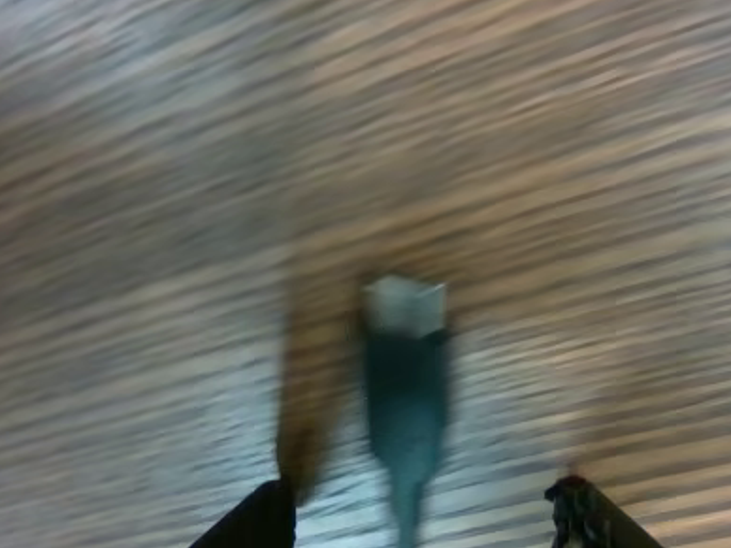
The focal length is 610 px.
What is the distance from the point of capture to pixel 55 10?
0.233 ft

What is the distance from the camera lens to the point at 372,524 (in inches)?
3.96

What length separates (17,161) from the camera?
0.265 feet

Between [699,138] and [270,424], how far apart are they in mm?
70

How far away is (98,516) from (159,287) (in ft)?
0.169

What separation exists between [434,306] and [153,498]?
6.2cm

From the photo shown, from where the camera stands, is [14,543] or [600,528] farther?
[14,543]

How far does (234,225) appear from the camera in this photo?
0.080 m

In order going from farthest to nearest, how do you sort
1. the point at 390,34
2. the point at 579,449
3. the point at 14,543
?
the point at 14,543, the point at 579,449, the point at 390,34

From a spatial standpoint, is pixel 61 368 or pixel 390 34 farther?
pixel 61 368

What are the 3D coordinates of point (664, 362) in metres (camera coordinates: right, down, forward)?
(0.040, 0.012, 0.078)

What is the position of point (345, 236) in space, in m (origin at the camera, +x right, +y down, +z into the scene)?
(-0.002, -0.005, 0.078)

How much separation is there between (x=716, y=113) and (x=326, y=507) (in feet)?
0.264

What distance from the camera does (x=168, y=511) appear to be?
10.8cm

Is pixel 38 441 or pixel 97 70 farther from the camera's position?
pixel 38 441

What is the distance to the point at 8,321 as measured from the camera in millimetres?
93

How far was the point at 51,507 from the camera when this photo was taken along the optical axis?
4.41 inches

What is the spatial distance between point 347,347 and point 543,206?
1.29 inches

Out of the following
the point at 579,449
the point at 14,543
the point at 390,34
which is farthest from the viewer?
the point at 14,543

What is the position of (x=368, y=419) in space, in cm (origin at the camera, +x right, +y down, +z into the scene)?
(0.1, 2.1, 9.0)

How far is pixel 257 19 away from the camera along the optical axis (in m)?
0.068

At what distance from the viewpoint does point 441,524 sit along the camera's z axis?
0.323ft
